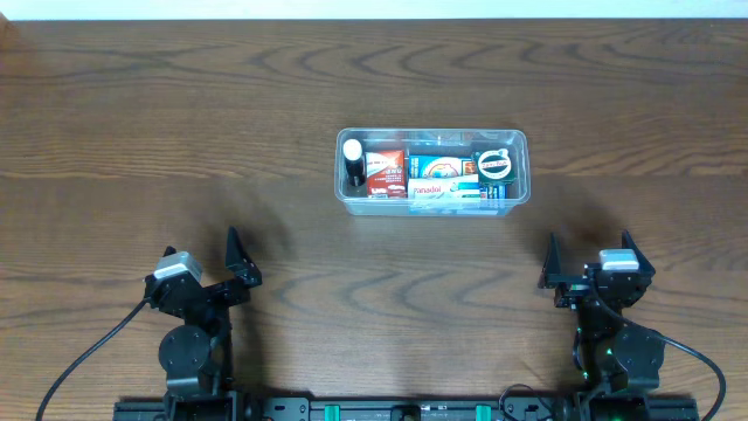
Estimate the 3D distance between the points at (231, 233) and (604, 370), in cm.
50.6
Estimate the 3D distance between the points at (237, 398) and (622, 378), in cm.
45.0
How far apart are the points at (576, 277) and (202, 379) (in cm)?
47.8
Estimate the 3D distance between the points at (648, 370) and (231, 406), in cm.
47.6
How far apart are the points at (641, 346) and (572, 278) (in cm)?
12.9
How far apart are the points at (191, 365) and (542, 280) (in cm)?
45.5
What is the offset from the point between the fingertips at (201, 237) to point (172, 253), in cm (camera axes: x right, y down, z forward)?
-4.3, 2.2, 0.2
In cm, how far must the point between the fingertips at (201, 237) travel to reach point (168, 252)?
4.9
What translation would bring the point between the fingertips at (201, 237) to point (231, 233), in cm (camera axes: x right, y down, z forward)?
4.9, -0.8, -2.2
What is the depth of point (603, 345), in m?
0.62
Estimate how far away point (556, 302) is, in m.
0.73
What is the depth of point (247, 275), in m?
0.71
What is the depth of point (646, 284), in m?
0.71
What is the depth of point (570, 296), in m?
0.70
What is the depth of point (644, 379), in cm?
57.7
